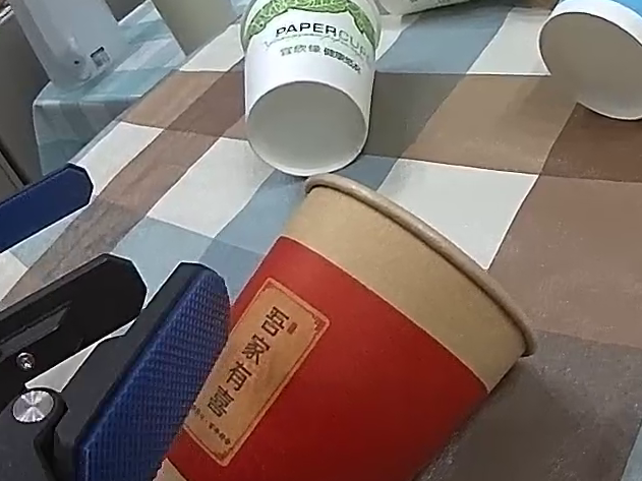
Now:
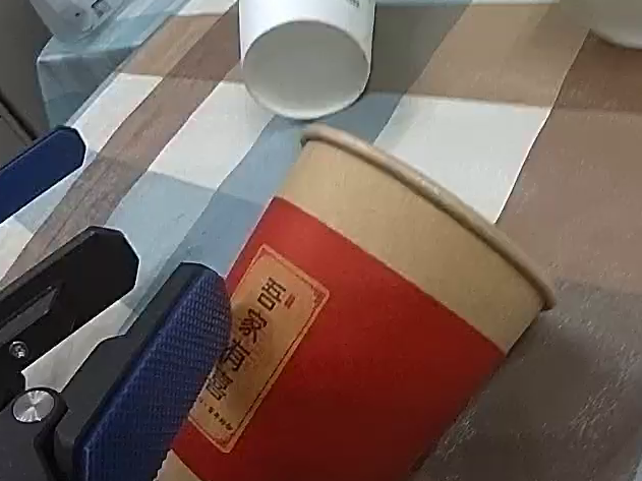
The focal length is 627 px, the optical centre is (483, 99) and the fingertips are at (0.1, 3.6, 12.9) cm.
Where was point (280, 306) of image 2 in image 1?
[282, 332]
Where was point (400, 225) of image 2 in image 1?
[397, 264]
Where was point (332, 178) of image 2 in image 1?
[334, 220]
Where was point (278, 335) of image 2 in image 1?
[279, 358]
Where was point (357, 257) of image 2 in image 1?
[356, 291]
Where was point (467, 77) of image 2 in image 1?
[458, 144]
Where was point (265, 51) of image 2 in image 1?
[268, 108]
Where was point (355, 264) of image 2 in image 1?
[354, 297]
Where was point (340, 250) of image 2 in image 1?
[340, 284]
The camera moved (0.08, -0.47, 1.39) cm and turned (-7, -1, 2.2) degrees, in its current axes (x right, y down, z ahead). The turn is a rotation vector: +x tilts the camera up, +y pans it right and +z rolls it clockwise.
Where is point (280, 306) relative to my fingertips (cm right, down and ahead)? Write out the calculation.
Match in image 1: (282, 332)
Lens distortion: too large to triangulate
Depth ≈ 11.5 cm
Right of the camera ≈ -4.0 cm
Down from the camera ≈ 4.1 cm
From the fingertips = (right, down, depth) - fingertips = (-4.0, 4.1, 11.5) - (0.1, 3.6, 12.9) = (-4.1, 0.5, -1.4) cm
Between the fingers? maybe
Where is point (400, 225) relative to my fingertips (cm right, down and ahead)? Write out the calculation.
Match in image 1: (397, 264)
Lens distortion: small
With the camera's turn undone = (397, 264) rotated by (7, 1, -2.2) degrees = (415, 187)
Parallax in y = 187 - 225 = -38 px
Pixels from centre = 187 - 99 = 88 px
Depth = (focal length * move down - pixels from centre * move ahead) / parallax = (627 * (-0.47) - 88 * 1.39) / (-38) = (-294.69 - 122.32) / (-38) = -417.01 / (-38) = 11.0 cm
Right of the camera = (x - centre x) * depth / focal length = (400 - 483) * 11.0 / 627 = -1.5 cm
Down from the camera = (y - centre y) * depth / focal length = (225 - 99) * 11.0 / 627 = 2.2 cm
From the fingertips = (right, down, depth) - fingertips = (-1.5, 2.2, 11.0) - (0.1, 3.6, 12.9) = (-1.6, -1.4, -1.9) cm
Between the fingers? no
